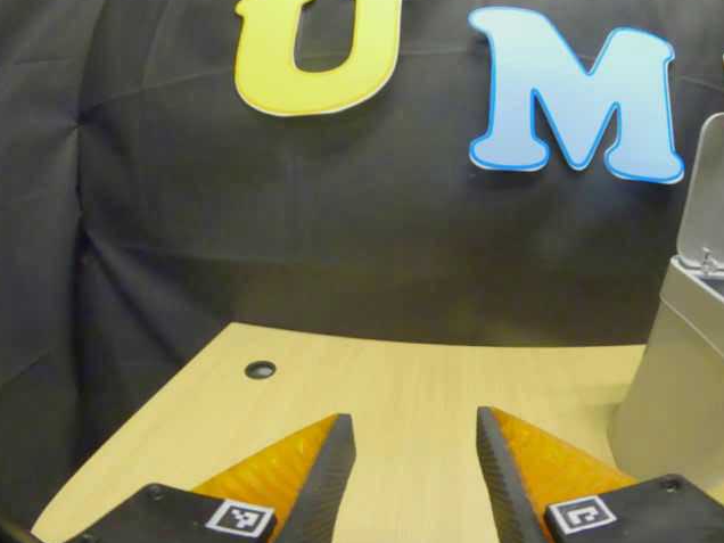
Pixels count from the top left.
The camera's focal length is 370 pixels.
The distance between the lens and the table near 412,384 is 60.7 centimeters.
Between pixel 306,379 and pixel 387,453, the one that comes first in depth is pixel 387,453.
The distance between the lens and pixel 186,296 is 77.8 centimeters.
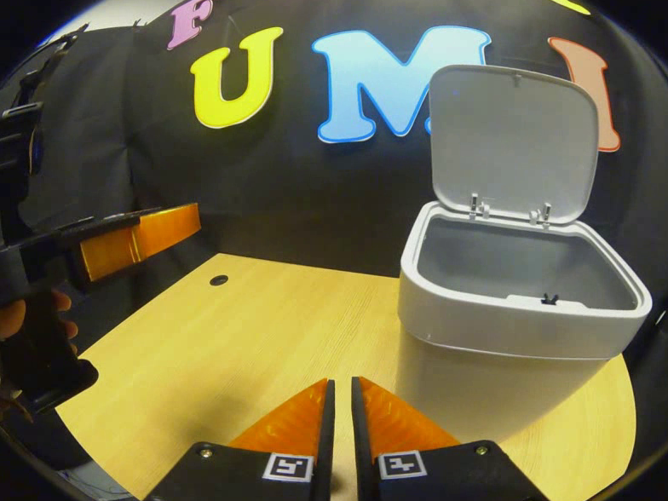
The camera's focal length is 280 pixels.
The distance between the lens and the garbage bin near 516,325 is 13.7 centimeters.
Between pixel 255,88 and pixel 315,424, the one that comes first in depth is pixel 315,424.
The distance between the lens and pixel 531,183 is 24.3 centimeters.
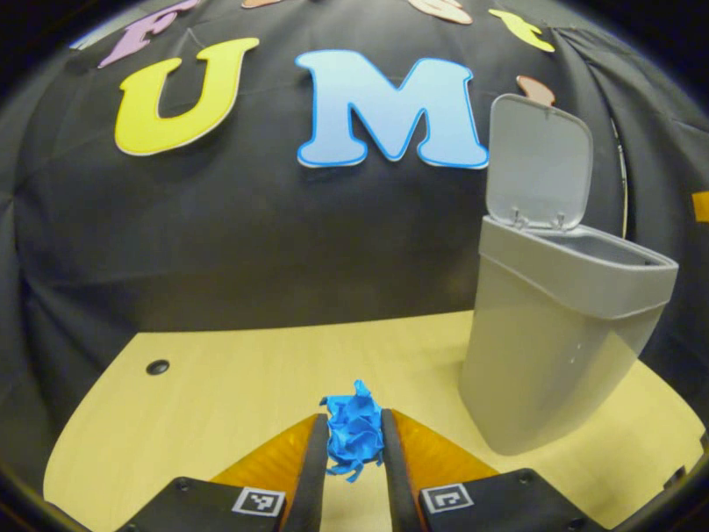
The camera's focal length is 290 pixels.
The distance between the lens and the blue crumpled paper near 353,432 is 11.5 centimeters.
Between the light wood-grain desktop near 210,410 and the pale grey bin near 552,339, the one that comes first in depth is the pale grey bin.
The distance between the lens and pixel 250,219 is 52.2 centimeters.
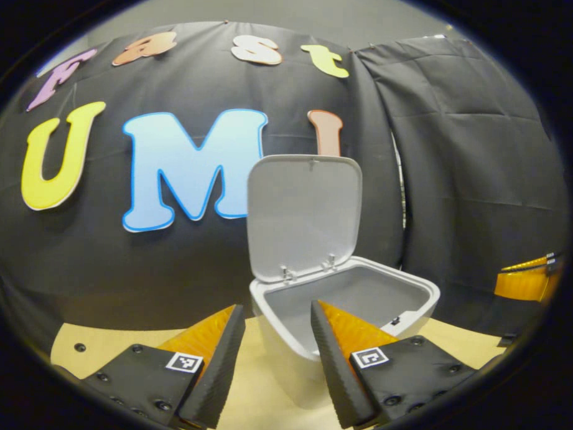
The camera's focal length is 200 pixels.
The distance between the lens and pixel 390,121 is 70.4 centimeters.
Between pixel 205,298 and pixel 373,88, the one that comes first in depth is pixel 205,298.
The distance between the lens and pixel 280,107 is 54.7 centimeters.
